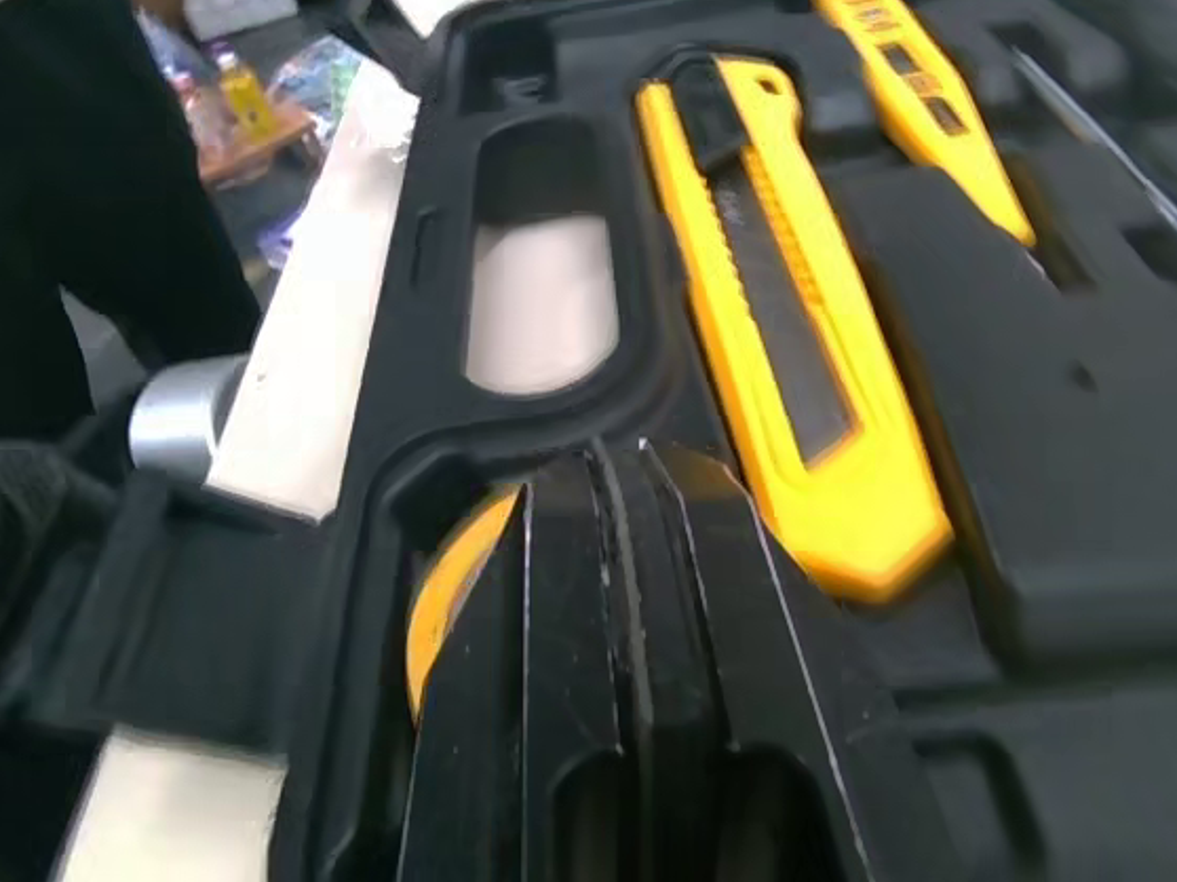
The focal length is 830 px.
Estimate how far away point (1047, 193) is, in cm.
14.8
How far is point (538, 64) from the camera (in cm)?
23.4
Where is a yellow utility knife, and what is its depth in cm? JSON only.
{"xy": [817, 412], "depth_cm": 12.4}
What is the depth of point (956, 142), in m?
0.17
